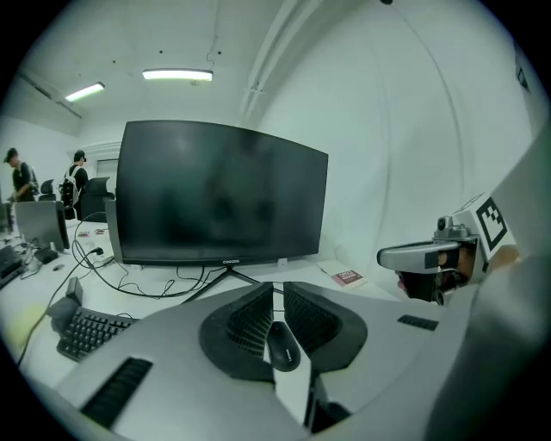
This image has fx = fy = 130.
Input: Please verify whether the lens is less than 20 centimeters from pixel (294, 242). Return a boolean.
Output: False
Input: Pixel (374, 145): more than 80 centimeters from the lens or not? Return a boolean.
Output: False
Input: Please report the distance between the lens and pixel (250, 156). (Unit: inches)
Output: 11.8 inches.
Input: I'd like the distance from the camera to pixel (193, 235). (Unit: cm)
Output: 27.9 centimeters.
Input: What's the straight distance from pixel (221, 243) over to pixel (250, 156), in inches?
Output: 9.0 inches.
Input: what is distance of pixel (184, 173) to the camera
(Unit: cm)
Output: 24.5 centimeters.
